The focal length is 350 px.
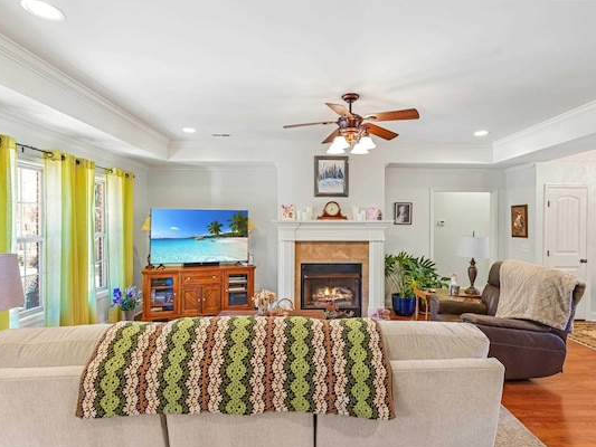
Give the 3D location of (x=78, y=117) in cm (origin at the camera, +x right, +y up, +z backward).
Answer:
(-188, 90, -307)

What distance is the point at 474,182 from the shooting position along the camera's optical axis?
5.63 m

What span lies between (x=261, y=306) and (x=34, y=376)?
213 cm

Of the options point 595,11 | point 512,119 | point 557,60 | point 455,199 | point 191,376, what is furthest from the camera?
point 455,199

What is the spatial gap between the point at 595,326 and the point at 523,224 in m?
1.60

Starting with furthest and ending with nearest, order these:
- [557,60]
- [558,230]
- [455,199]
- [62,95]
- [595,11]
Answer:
1. [455,199]
2. [558,230]
3. [62,95]
4. [557,60]
5. [595,11]

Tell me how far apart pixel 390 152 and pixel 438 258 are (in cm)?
279

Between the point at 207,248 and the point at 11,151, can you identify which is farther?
the point at 207,248

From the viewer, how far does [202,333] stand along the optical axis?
4.51 feet

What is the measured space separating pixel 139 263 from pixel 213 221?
1.52 meters

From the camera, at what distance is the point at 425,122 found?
389cm

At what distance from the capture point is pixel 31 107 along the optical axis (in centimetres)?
274

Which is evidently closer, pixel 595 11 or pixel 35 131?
pixel 595 11

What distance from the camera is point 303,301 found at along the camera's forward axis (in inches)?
199

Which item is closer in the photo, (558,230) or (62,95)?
(62,95)

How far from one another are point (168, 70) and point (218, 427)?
95.2 inches

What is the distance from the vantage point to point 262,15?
192 cm

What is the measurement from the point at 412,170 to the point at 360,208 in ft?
4.23

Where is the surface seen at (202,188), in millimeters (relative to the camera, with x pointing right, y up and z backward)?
(-1535, 569, -5728)

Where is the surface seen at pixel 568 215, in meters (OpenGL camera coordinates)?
(3.81, 0.12, -4.78)

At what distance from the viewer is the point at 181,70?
2643 mm

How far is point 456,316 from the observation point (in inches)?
143

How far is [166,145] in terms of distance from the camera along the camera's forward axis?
16.2 ft
